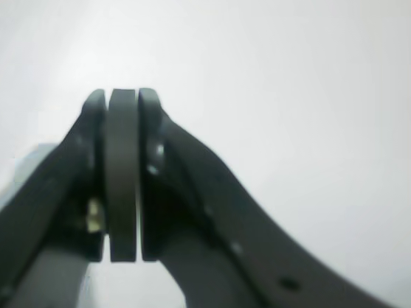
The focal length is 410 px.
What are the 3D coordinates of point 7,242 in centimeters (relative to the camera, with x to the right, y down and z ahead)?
(-3.2, 1.4, 6.3)

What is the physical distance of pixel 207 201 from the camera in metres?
0.075

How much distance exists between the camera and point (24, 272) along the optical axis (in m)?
0.058

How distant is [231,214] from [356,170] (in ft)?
0.554

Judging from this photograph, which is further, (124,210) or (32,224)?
(124,210)

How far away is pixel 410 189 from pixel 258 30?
0.124 m

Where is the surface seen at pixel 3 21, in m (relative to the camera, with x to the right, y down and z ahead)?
(-0.081, -0.053, 0.151)

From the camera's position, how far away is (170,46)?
0.592 ft

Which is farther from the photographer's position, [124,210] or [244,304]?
[124,210]

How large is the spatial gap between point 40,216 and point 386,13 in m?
0.219

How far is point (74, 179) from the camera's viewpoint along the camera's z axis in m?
0.080

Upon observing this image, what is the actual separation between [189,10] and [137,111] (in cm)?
10.3

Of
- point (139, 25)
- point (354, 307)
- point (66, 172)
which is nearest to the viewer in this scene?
point (354, 307)

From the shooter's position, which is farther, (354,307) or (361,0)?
(361,0)

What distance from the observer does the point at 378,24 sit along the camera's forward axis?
22.5 cm

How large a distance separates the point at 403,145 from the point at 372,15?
0.236ft

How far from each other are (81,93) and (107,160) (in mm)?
85

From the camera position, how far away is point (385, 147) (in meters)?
0.231

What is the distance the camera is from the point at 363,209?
0.747 ft

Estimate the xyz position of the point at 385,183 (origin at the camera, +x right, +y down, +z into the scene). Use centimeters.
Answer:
(9.5, 1.6, 23.2)

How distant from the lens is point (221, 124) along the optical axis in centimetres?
19.2

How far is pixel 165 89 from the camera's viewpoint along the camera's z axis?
18.0cm

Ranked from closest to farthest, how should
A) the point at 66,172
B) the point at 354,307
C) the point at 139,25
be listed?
1. the point at 354,307
2. the point at 66,172
3. the point at 139,25
